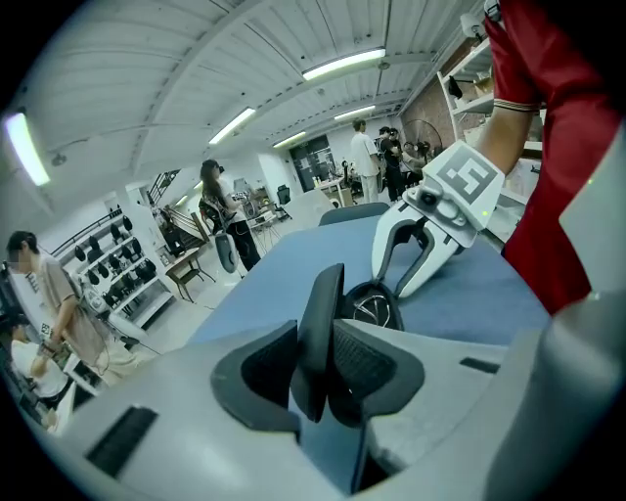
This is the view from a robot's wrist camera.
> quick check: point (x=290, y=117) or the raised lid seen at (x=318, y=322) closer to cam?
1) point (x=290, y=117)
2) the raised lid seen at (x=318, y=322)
2)
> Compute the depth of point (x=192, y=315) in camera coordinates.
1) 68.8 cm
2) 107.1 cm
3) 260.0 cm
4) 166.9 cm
4)
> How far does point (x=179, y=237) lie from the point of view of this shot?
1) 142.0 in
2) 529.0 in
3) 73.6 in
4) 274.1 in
1)
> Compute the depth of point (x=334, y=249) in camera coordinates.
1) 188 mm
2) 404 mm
2)
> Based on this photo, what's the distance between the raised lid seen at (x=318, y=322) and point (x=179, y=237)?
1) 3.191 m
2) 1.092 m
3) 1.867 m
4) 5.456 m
4)
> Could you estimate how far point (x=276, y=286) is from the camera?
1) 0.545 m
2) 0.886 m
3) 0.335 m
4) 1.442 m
3)
